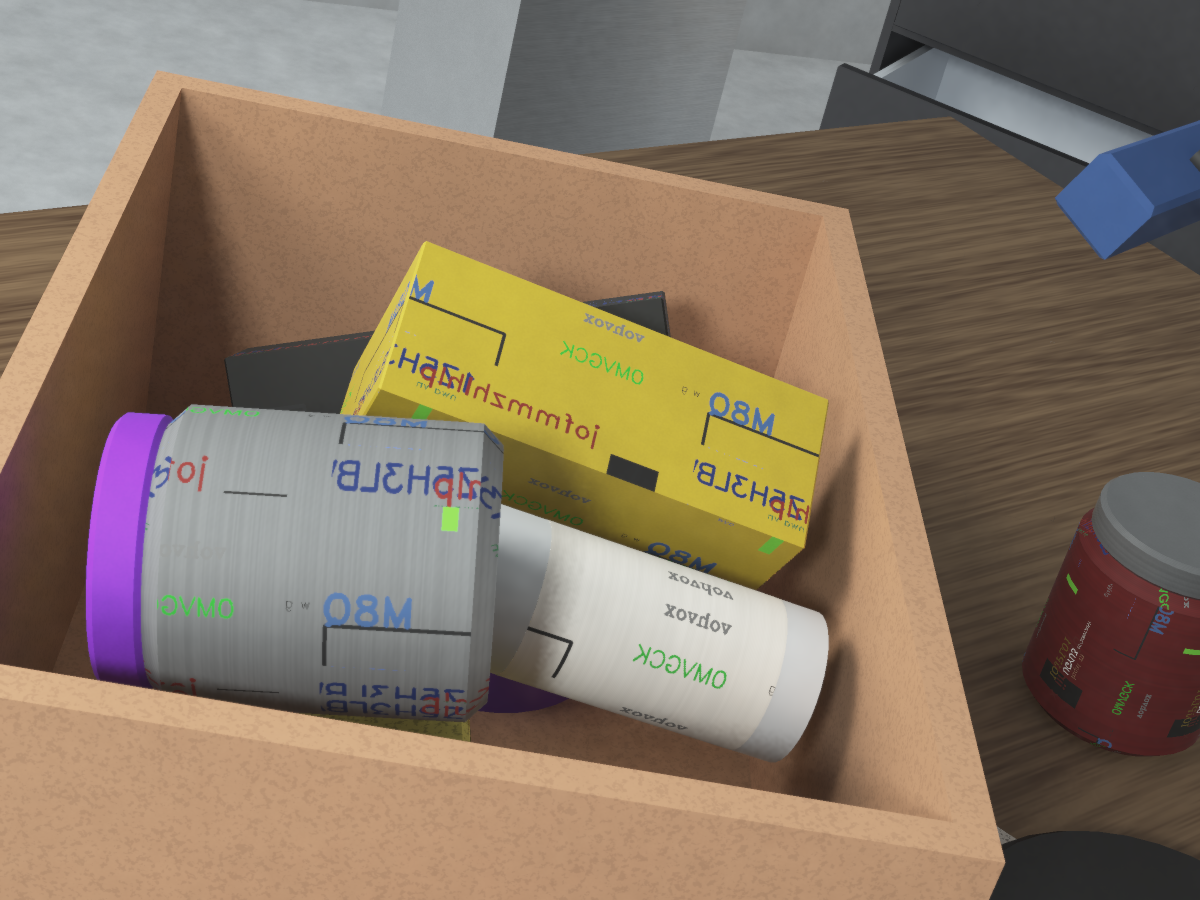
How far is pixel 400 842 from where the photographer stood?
0.52 m

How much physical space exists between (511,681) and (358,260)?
20.4 centimetres

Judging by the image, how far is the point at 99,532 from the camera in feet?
1.75

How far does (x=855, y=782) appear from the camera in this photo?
2.093ft

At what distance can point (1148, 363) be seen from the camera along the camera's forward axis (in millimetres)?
1199

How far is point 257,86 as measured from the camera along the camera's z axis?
9.606ft

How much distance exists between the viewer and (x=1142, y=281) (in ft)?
4.26

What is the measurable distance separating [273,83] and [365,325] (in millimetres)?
2160

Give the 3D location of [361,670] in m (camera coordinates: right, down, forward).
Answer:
(-0.065, 0.060, 0.543)

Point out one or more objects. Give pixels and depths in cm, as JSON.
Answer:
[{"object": "jar", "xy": [297, 560], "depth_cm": 53.3}, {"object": "bottle", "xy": [653, 639], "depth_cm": 63.3}]

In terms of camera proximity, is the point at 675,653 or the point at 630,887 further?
the point at 675,653

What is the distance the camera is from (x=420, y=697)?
0.55 m

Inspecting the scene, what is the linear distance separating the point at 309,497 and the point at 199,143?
0.34m

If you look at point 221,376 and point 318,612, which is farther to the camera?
point 221,376

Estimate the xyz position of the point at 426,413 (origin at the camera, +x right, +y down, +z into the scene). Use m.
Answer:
(-0.057, -0.012, 0.651)

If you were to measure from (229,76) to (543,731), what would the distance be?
2.31 meters

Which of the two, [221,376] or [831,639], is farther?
[221,376]

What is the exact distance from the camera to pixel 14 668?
506mm
